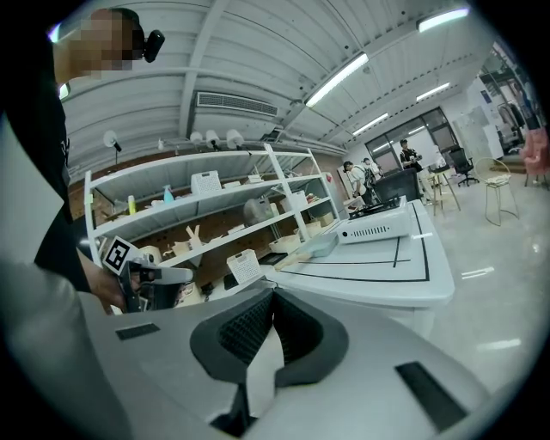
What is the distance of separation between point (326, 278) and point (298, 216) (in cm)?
128.6

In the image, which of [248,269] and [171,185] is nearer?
[248,269]

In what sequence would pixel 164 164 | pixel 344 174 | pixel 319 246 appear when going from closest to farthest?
pixel 319 246 → pixel 164 164 → pixel 344 174

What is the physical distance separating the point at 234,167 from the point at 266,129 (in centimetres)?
109.7

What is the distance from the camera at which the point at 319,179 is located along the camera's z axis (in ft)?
7.537

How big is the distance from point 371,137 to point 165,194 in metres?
6.511

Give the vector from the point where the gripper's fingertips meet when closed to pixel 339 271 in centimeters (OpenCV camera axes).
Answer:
(19.5, 8.9, 23.9)

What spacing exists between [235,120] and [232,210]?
1.343 m

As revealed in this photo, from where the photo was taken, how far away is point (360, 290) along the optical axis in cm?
23.8

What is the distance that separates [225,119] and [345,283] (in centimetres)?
220.0

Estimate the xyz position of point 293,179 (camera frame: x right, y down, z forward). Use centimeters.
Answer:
(24.6, -60.5, 171.6)

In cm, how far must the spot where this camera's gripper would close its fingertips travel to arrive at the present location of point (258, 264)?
106.6

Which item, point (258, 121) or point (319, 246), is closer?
point (319, 246)

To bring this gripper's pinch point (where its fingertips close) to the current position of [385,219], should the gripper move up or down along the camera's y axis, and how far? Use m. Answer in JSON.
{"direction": "up", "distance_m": 0.065}

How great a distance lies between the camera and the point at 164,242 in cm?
126.4

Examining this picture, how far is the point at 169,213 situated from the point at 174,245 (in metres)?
0.534

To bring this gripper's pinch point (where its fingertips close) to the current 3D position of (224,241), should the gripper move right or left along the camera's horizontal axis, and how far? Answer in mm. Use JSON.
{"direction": "left", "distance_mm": 425}

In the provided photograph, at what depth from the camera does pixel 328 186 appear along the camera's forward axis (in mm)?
2328

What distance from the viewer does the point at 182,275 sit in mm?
210

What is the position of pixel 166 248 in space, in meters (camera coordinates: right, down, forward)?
(-1.295, 0.301, 1.264)

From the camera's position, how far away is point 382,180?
3.729 ft

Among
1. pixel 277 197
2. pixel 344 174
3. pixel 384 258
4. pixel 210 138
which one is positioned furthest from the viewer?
pixel 344 174

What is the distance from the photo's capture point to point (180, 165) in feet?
3.422

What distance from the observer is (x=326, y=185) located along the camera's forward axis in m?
2.297

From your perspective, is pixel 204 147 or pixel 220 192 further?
pixel 204 147

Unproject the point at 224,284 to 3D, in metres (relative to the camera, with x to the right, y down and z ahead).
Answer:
(-0.457, 0.554, 1.067)

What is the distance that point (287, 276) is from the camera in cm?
47.0
